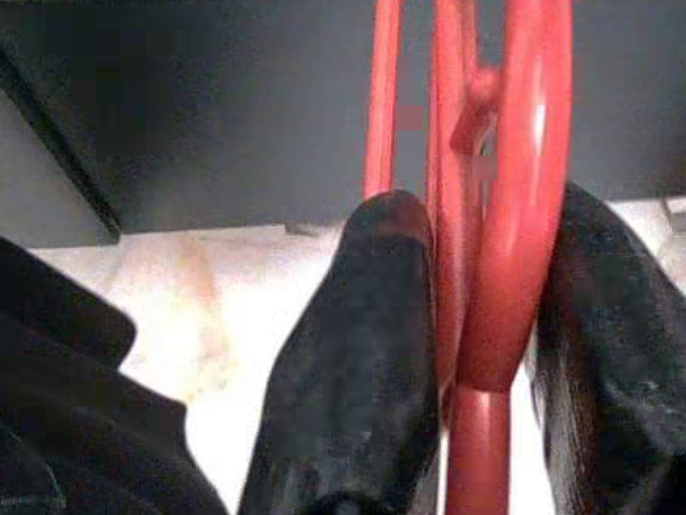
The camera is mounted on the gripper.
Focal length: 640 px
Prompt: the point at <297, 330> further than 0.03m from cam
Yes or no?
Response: Yes

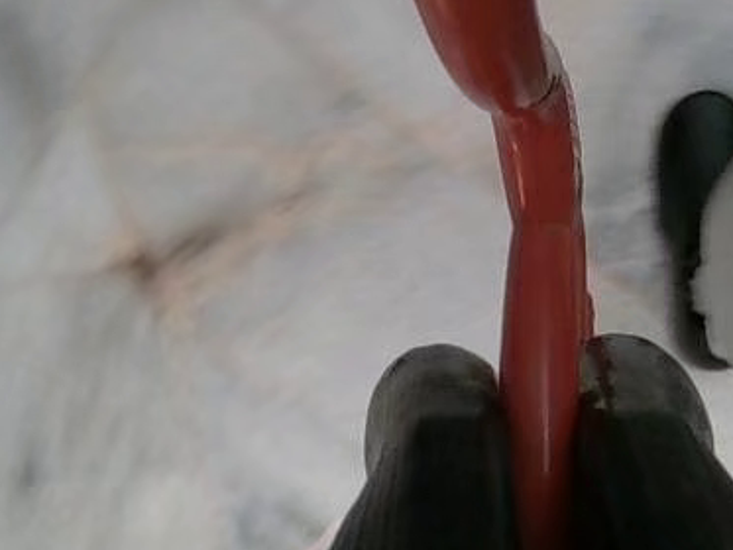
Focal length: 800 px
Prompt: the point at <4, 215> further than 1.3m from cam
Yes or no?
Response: No

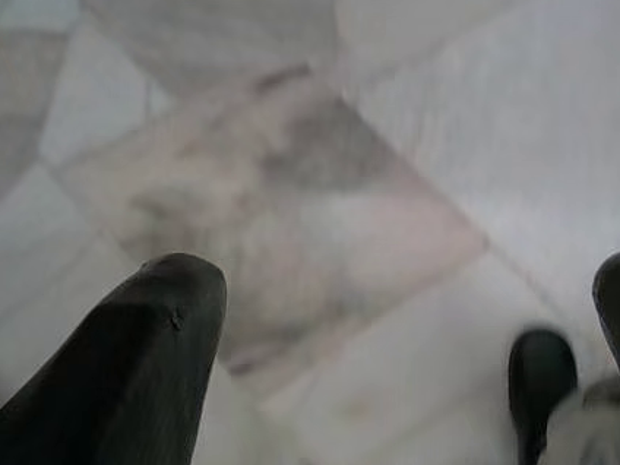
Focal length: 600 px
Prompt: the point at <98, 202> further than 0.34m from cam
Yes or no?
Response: Yes

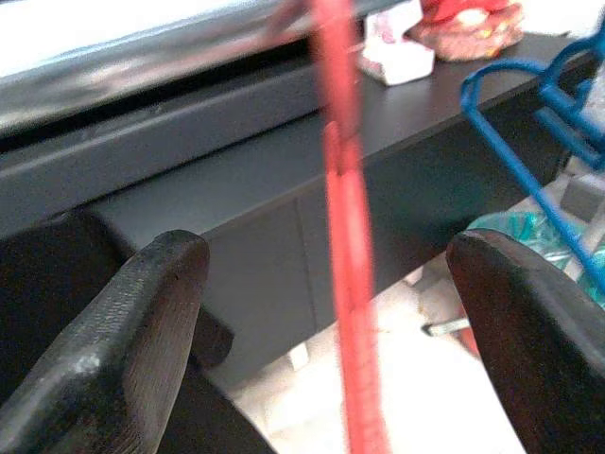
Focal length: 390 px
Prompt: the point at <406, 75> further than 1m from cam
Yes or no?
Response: No

